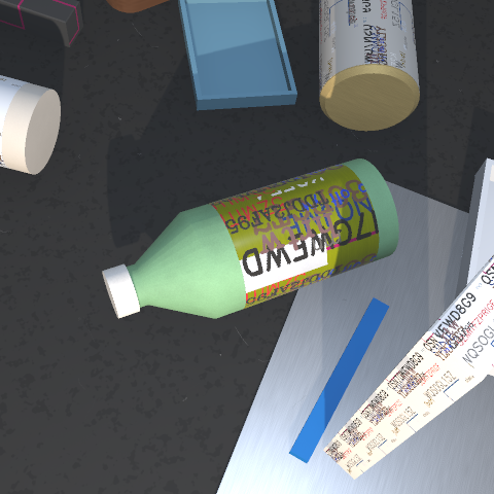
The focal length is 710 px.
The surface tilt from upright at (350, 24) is 57 degrees.
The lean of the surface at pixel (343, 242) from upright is 41 degrees.
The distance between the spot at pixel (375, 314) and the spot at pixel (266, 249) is 10.1 centimetres.
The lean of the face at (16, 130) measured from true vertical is 52 degrees.
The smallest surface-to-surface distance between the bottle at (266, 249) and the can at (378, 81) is 5.8 centimetres.
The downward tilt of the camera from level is 62 degrees.
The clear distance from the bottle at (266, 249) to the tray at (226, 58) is 8.9 centimetres.
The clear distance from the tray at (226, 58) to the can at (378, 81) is 1.9 centimetres.
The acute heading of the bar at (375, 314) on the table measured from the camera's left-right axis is 60 degrees.
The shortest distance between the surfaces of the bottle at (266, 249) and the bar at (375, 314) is 2.4 centimetres.
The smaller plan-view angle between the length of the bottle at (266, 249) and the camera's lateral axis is 23 degrees.
